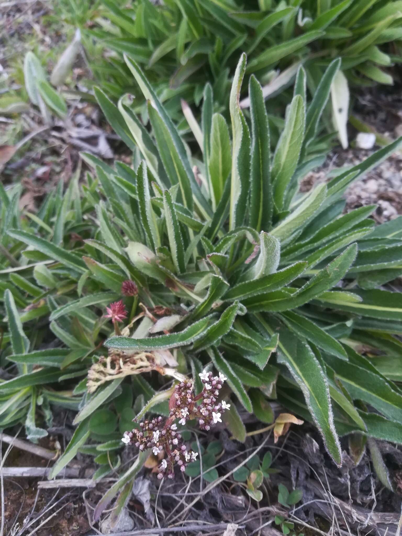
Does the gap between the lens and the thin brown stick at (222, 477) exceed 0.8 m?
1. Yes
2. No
2. No
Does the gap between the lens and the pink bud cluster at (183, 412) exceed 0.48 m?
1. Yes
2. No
2. No
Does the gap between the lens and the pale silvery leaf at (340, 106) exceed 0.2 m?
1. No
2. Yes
2. Yes
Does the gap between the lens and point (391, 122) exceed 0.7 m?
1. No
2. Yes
1. No
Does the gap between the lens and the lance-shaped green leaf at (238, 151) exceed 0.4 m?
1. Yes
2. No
2. No
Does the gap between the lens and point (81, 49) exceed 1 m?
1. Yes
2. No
2. No
